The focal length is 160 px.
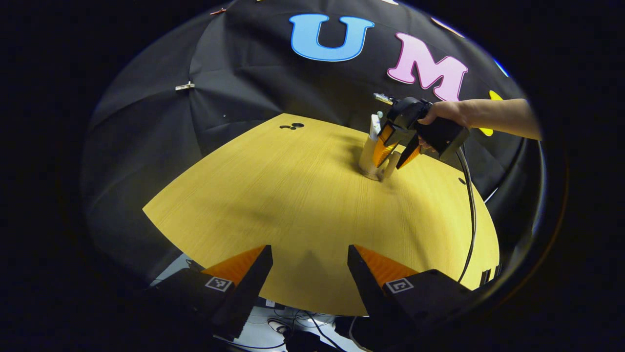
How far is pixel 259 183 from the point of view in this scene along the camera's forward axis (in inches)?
12.72

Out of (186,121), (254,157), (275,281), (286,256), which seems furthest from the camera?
(186,121)

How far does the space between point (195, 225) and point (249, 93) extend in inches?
26.16

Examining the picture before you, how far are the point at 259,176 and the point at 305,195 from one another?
11.8cm

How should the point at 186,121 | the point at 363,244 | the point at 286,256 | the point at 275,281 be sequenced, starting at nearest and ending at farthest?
1. the point at 275,281
2. the point at 286,256
3. the point at 363,244
4. the point at 186,121

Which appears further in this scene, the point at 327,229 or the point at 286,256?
the point at 327,229

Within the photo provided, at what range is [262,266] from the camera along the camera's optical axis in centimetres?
11.4

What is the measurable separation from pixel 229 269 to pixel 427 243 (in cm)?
35.7

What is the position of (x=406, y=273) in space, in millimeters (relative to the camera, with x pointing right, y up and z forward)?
(70, -79, 80)

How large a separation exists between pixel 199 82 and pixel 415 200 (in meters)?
0.97

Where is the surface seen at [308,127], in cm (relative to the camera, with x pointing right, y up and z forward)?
(-1.4, 24.7, 62.0)

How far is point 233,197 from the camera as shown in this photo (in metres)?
0.28

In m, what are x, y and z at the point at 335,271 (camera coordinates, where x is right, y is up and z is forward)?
(0.035, -0.156, 0.195)

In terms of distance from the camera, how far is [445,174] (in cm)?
51.6

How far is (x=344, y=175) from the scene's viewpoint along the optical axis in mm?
390

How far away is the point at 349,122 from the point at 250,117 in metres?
0.47

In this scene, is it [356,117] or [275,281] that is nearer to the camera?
[275,281]

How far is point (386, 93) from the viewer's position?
492mm

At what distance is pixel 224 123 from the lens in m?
0.61

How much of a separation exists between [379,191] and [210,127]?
0.74 meters

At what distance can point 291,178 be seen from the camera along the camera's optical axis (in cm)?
35.1

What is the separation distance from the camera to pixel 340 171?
0.40 m

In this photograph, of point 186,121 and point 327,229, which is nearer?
point 327,229
